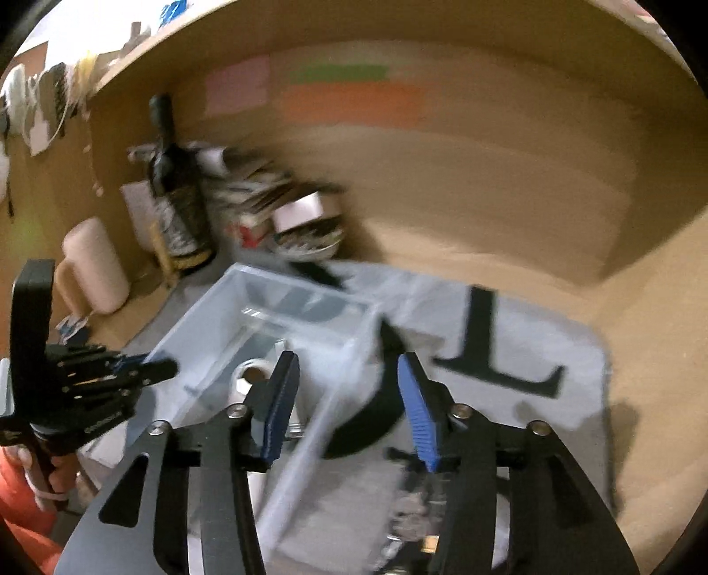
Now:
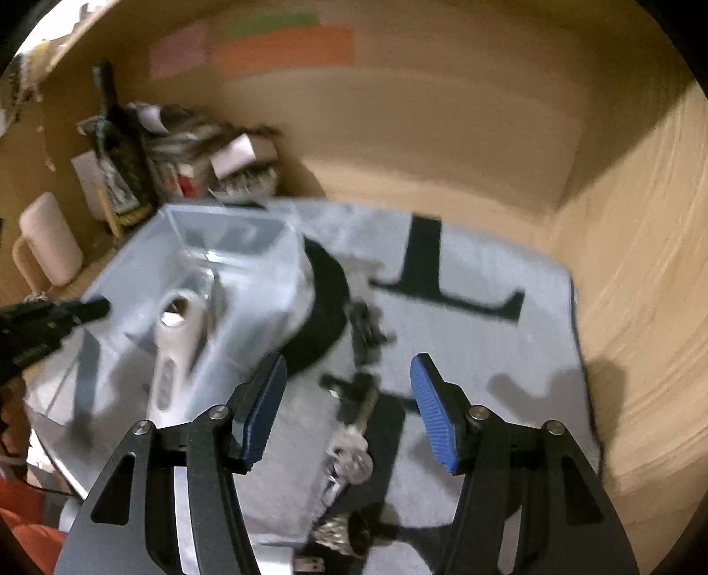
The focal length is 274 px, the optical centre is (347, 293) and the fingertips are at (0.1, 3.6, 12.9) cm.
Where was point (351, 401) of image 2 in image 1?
[412, 472]
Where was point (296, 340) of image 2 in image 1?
[363, 414]
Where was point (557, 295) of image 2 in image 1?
[594, 371]
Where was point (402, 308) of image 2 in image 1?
[460, 384]
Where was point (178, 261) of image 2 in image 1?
[240, 320]
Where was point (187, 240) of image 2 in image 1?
[250, 299]
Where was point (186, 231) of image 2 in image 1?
[249, 291]
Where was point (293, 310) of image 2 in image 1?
[358, 383]
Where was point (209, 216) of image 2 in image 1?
[274, 279]
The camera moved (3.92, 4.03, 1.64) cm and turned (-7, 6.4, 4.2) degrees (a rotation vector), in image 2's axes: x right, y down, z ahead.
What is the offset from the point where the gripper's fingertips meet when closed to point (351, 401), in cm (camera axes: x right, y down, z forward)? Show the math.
In image 1: (412, 472)
Lens distortion: too large to triangulate
Estimated depth: about 19.2 cm
Right of the camera: about 0.3 cm
Down from the camera: about 8.1 cm
Offset = (right, down, depth) - fingertips = (0.3, 8.1, 19.2) - (0.1, 3.6, 12.9) = (0.2, 4.5, 6.3) cm
Would closing now pinch that exact spot? no
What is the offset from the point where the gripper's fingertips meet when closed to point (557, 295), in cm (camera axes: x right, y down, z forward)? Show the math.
In image 1: (594, 371)
Lens distortion: too large to triangulate
Estimated depth: about 24.4 cm
Right of the camera: about 24.0 cm
Down from the camera: about 0.2 cm
Offset = (right, down, depth) - fingertips = (24.0, 0.2, 24.4) - (0.1, 3.6, 12.9) = (23.9, -3.4, 11.5) cm
Would closing now pinch that exact spot? no
